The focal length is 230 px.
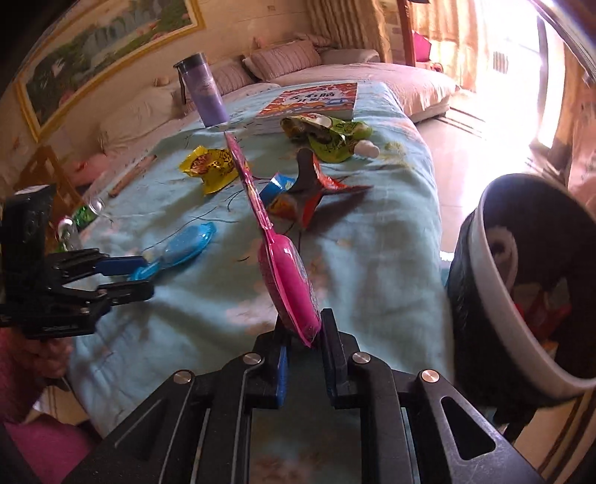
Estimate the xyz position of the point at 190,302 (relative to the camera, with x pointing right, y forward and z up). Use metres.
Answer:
(-0.084, 0.156, -0.035)

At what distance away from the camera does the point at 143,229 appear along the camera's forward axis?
0.251 m

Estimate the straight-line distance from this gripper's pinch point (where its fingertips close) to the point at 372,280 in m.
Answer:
0.047

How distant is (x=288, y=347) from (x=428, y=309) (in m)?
0.078

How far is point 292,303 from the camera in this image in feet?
0.290

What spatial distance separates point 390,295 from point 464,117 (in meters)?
2.200

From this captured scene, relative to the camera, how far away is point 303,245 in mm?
170

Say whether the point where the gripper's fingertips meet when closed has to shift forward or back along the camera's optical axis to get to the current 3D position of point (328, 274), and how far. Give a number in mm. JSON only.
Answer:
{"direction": "forward", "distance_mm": 20}

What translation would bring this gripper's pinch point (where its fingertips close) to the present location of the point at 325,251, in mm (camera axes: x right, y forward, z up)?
(15, 32, 39)

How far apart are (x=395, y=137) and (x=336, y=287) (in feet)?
0.684

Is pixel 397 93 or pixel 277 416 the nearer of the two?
pixel 277 416

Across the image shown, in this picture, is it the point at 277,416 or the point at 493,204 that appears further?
the point at 493,204

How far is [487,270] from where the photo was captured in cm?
10.4

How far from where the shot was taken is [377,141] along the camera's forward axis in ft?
0.762

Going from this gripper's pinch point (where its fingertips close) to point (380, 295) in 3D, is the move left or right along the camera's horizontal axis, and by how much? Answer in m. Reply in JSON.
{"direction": "right", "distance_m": 0.044}

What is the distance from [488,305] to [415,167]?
14.5cm

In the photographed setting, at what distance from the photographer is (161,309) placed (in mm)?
158

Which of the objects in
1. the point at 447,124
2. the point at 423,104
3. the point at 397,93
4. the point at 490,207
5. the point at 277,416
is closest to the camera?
the point at 277,416

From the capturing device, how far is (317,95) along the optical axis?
347mm

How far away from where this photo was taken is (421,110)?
110.3 centimetres

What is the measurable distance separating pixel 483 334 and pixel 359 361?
9.7 centimetres

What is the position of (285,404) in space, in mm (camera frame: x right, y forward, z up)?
(-9, 102, -78)

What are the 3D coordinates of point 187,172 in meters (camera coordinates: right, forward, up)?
(-0.138, 0.238, 0.100)

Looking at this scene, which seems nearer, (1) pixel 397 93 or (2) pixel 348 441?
(2) pixel 348 441

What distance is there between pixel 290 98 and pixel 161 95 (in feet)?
6.571

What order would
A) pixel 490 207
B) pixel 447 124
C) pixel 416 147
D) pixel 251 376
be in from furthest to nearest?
pixel 447 124 > pixel 416 147 > pixel 490 207 > pixel 251 376

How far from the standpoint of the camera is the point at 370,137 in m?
0.238
